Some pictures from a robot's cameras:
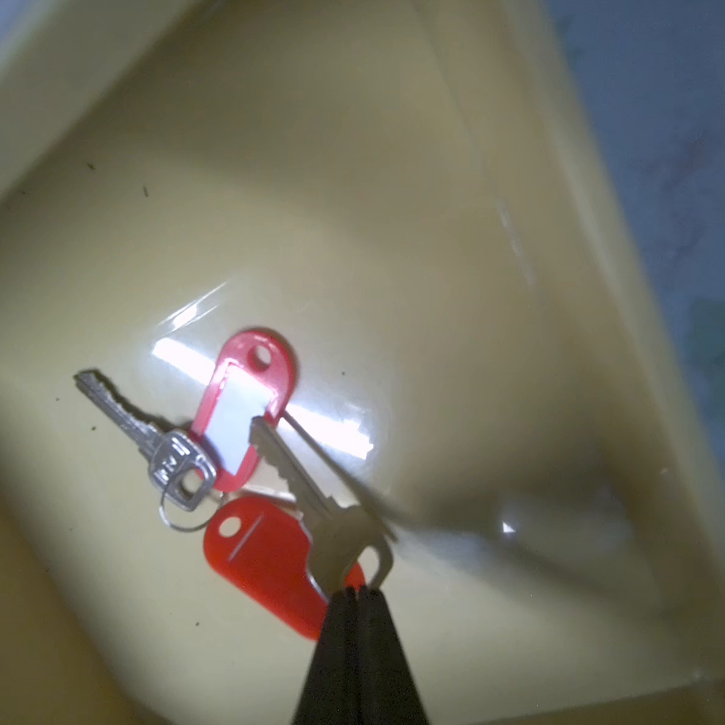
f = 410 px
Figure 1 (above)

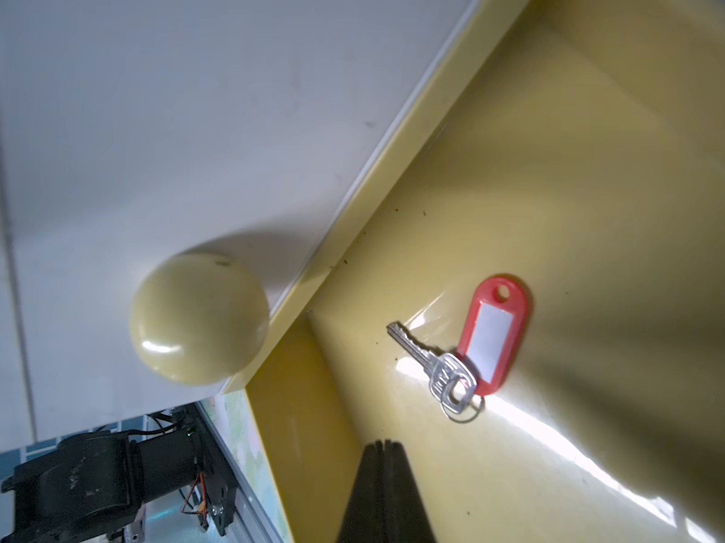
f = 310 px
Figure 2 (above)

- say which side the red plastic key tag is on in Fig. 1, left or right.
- left
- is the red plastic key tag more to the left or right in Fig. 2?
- right
